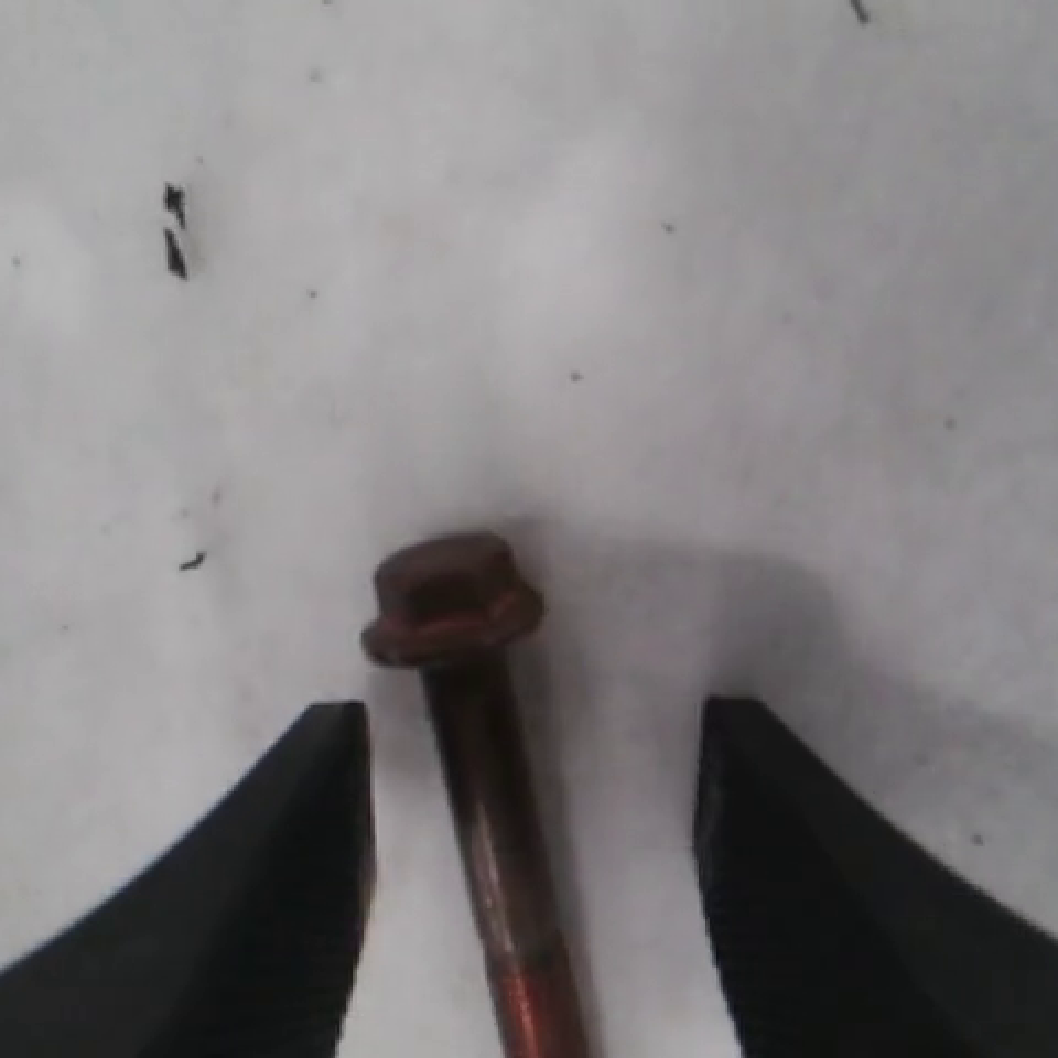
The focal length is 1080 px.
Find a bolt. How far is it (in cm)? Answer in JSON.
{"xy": [455, 594], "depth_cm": 12.7}
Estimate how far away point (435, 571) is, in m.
0.13
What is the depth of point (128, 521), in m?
0.15
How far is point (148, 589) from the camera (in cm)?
15.5
